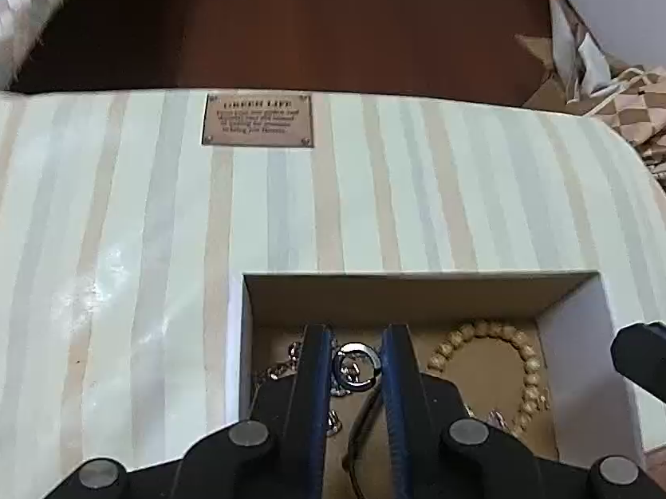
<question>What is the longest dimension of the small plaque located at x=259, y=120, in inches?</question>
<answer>It comes to about 3.0 inches.</answer>
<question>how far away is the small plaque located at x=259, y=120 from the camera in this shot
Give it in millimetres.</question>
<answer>325 millimetres.</answer>
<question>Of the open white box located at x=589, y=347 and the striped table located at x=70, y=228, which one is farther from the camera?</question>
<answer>The more distant is the striped table.</answer>
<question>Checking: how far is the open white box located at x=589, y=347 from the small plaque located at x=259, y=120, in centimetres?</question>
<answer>Around 24.9 centimetres, point to point.</answer>
